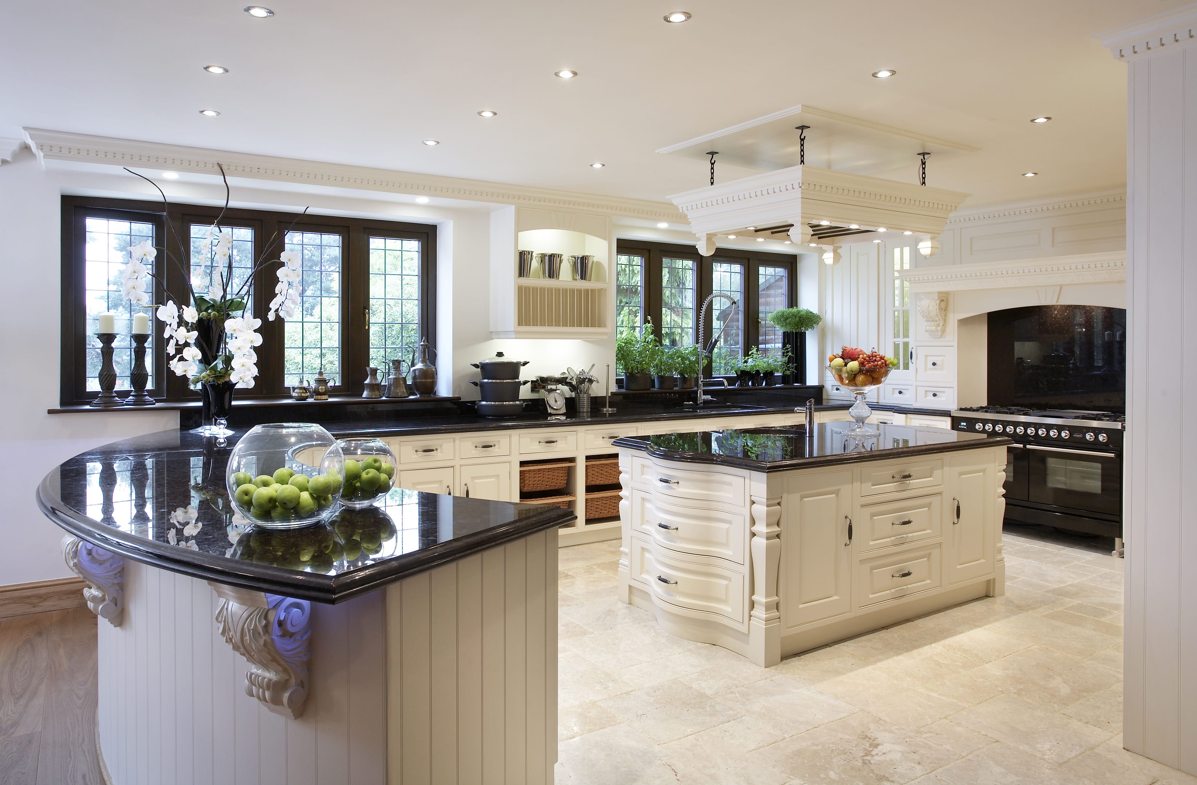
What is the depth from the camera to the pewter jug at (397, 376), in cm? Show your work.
Edge pixels: (396, 359), (396, 397)
Physical span across the view ≈ 27.0 cm
Span in pixels = 397 - 359 = 38 px
Focal length ≈ 770 px
Distance = focal length * physical span / span in pixels = 770 * 27.0 / 38 = 547.1 cm
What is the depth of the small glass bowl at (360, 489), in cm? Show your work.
Edge pixels: (367, 438), (367, 507)
Physical span across the view ≈ 17.5 cm
Span in pixels = 507 - 438 = 69 px
Distance = focal length * physical span / span in pixels = 770 * 17.5 / 69 = 195.3 cm
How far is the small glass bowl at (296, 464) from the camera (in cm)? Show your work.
Edge pixels: (225, 469), (343, 469)
Physical span across the view ≈ 27.1 cm
Span in pixels = 343 - 225 = 118 px
Distance = focal length * physical span / span in pixels = 770 * 27.1 / 118 = 176.8 cm
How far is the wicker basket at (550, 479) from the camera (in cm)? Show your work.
Edge pixels: (519, 477), (568, 475)
Physical span across the view ≈ 34.4 cm
Span in pixels = sqrt((568 - 519)^2 + (477 - 475)^2) = 49 px
Distance = focal length * physical span / span in pixels = 770 * 34.4 / 49 = 540.6 cm
